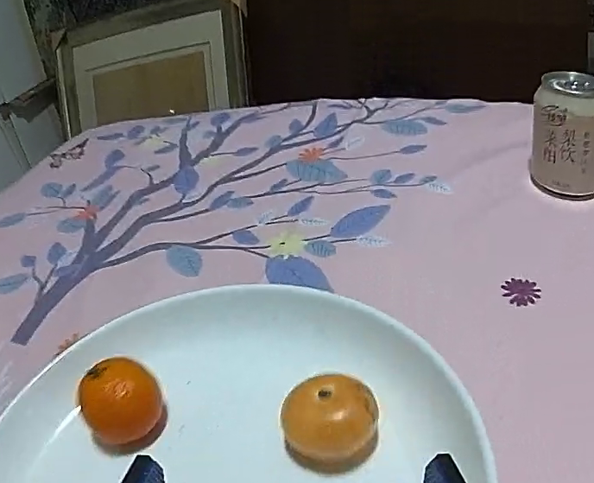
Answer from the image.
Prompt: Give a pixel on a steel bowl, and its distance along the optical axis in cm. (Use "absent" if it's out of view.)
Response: absent

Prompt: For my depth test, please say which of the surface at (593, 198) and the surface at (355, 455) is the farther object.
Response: surface at (593, 198)

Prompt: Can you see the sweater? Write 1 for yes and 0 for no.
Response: 0

